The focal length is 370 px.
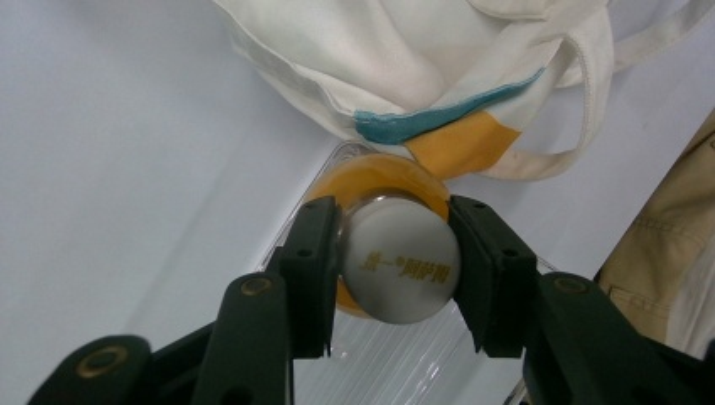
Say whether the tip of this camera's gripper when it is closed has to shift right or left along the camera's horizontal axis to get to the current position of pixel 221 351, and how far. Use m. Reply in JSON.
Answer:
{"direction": "left", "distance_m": 0.030}

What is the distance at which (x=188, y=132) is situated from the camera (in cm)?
24.3

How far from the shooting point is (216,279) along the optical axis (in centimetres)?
25.4

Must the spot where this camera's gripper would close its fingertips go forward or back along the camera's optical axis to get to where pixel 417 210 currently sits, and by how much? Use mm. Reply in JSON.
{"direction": "back", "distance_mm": 24}

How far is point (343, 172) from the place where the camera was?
0.13 meters

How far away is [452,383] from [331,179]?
8.65 inches

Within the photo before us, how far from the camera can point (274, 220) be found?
0.25 m

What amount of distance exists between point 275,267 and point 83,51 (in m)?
0.25

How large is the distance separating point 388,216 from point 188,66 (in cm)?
21.3

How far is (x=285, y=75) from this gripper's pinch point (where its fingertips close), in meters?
0.11

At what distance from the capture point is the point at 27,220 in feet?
0.79

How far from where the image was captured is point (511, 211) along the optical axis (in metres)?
0.27

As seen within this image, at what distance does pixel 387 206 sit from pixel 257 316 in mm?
41

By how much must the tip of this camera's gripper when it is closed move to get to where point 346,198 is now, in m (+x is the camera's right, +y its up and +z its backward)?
(-0.013, 0.009, -0.007)

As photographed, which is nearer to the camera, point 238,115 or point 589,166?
point 238,115

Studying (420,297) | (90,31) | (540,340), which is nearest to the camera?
(540,340)

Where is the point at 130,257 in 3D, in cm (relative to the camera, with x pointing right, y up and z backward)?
(-15.4, -3.7, -24.7)

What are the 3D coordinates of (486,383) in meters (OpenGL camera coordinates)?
(0.098, -0.137, -0.276)

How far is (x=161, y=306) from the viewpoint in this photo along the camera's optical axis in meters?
0.25

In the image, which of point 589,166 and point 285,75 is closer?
point 285,75

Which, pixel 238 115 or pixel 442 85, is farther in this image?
pixel 238 115

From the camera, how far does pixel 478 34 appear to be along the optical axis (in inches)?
9.85

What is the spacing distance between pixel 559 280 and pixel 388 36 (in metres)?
0.14

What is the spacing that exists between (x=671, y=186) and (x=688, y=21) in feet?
0.70

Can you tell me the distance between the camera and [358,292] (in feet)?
0.29

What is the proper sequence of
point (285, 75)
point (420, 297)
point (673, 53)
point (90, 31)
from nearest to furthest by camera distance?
point (420, 297)
point (285, 75)
point (90, 31)
point (673, 53)

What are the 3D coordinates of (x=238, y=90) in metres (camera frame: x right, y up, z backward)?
(-0.079, 0.075, -0.243)
